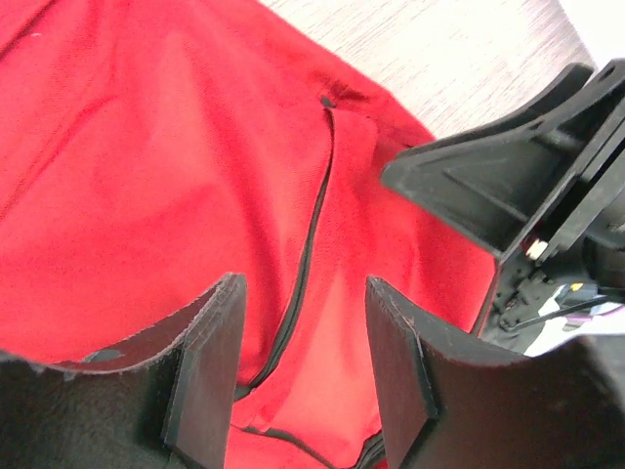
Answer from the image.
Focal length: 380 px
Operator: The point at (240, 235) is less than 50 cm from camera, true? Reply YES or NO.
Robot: YES
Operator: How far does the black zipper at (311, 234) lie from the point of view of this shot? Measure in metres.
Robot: 0.257 m
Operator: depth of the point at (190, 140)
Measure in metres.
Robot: 0.229 m
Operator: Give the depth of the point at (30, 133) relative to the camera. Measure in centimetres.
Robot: 20.6 cm
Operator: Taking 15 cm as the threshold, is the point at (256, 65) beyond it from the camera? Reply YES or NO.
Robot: YES
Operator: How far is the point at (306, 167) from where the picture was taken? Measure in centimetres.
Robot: 25.8 cm
